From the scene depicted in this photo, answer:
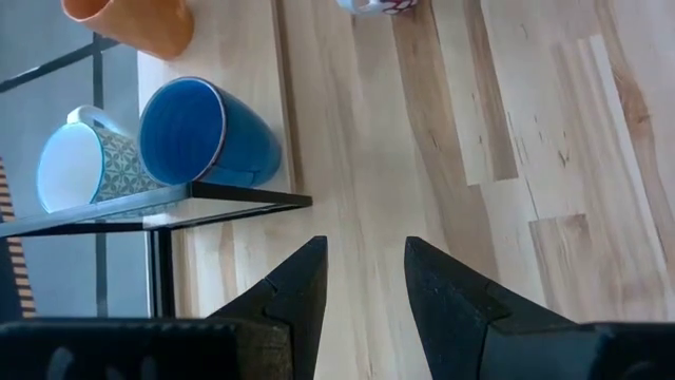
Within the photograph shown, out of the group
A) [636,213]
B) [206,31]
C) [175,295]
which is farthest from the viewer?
[175,295]

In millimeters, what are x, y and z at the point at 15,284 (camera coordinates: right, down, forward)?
(-1702, 480, 1776)

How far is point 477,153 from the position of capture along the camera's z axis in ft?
1.048

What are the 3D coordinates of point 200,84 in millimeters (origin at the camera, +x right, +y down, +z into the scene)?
(-105, -81, 256)

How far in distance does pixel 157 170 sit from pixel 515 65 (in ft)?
1.070

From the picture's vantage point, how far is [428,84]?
342 mm

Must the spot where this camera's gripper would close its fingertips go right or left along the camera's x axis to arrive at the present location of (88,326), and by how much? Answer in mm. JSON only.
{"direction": "left", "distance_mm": 37}

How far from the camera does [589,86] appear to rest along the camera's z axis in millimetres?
293

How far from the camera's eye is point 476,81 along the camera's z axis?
0.327 metres

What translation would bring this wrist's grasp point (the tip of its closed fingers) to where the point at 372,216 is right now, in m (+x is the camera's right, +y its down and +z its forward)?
(0.024, 0.005, 0.238)

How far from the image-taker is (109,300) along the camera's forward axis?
157.8 centimetres

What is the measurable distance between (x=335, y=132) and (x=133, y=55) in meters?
1.784

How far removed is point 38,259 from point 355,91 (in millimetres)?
2193

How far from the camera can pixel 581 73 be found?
0.972 feet

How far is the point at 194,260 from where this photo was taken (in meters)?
0.418

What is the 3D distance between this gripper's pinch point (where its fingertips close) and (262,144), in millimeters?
213

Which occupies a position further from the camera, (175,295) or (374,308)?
(175,295)

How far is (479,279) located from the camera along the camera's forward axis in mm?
76

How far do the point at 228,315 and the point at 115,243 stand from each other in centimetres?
187.2

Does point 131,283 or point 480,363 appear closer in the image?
point 480,363

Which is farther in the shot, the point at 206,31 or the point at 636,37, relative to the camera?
the point at 206,31

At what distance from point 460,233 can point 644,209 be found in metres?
0.143

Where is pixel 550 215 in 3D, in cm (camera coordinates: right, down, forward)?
(18.2, 2.0, 29.3)

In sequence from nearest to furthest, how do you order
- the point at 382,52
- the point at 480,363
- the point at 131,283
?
the point at 480,363 < the point at 382,52 < the point at 131,283

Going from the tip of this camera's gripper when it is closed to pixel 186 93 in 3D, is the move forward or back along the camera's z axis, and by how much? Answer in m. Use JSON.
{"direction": "forward", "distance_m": 0.163}

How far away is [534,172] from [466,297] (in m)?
0.279

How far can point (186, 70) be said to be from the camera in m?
0.396
